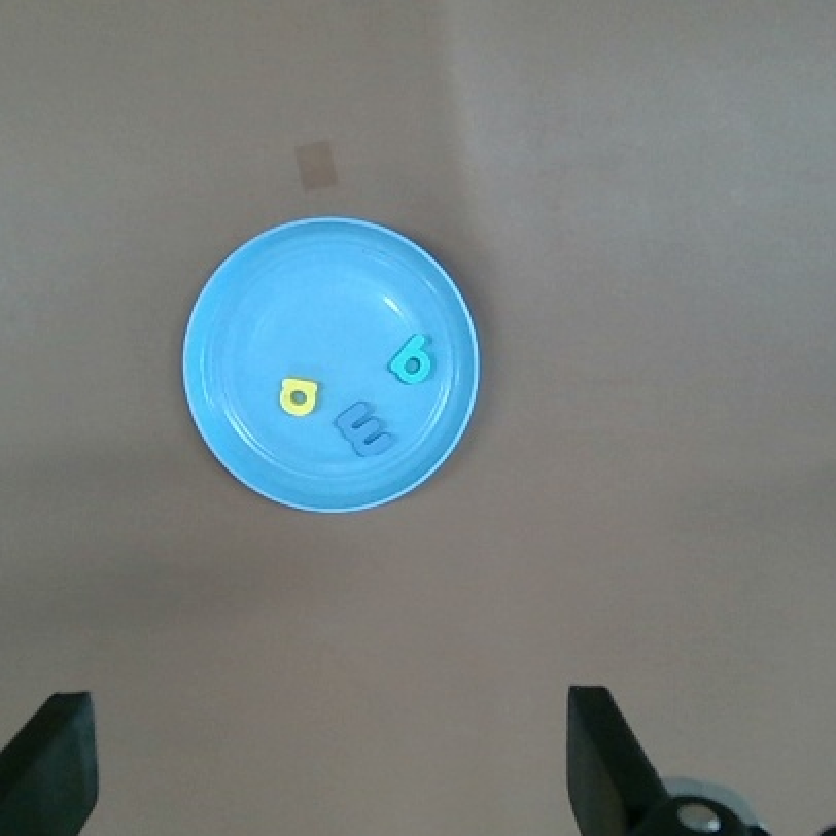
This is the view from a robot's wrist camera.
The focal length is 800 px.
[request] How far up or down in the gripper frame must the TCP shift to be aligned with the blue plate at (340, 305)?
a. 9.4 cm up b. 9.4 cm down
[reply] a. 9.4 cm up
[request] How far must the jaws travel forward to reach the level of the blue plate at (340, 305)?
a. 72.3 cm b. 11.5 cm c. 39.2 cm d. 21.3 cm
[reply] c. 39.2 cm
